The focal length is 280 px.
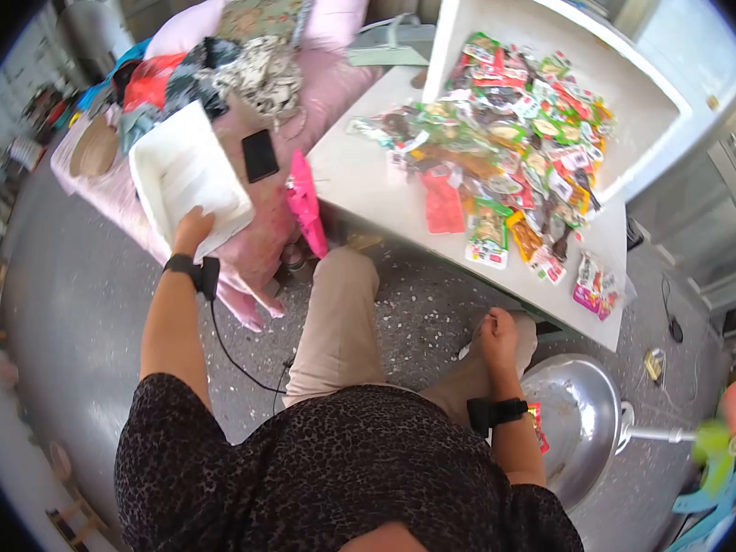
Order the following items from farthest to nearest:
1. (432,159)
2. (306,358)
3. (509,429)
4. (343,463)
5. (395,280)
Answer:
(395,280), (432,159), (306,358), (509,429), (343,463)

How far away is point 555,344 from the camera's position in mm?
883

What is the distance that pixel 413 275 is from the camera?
958 mm

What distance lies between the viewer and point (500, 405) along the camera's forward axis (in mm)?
376

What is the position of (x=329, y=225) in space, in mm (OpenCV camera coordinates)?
(-90, -119, 651)

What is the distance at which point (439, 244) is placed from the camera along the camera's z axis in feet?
1.59

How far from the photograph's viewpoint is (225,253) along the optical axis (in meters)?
0.53

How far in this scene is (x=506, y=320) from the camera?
42.9 cm

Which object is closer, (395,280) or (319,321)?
(319,321)

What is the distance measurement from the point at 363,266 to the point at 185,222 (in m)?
0.35

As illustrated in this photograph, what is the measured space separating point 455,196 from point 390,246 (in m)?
0.48

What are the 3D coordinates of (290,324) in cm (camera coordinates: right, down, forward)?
(-25.7, 16.1, 89.7)

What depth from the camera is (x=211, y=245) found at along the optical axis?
50.2cm

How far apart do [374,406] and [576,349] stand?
1.06 m

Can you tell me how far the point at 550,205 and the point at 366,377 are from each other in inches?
19.36

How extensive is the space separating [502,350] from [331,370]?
0.29m

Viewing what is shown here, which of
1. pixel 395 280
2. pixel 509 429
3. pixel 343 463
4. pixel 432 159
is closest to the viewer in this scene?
pixel 343 463

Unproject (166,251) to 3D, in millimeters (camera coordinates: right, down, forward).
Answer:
(-425, -52, 481)

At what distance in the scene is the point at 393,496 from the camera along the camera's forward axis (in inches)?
6.76

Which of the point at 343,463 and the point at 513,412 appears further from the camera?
the point at 513,412

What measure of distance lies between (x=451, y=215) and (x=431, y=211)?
0.04 meters

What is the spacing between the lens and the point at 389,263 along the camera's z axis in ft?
3.14
